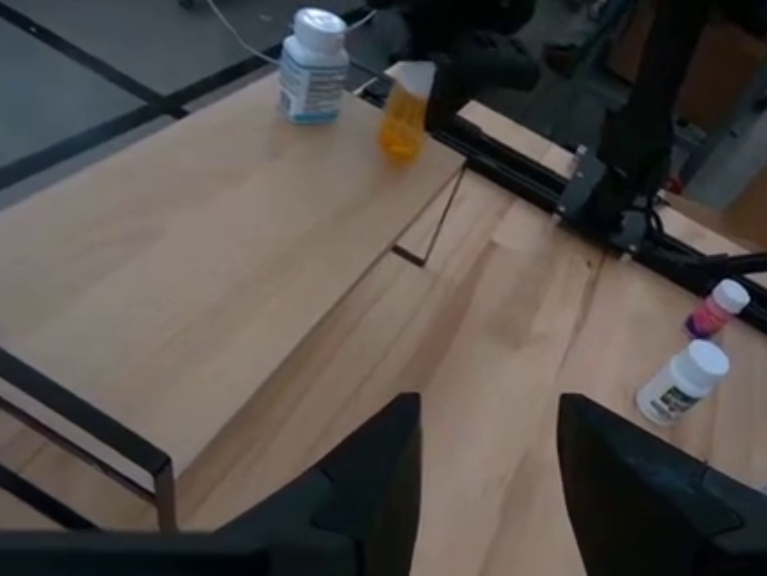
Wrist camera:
how far do I still have to push forward to be even with the white bottle
I need it in inches. Round it. Leave out the unit.
16
Could you tell me the side and height adjustment to line the gripper up with the white bottle (inches)? Round it. Leave out the unit. Use signs: + is right and down.
(-5, -4)
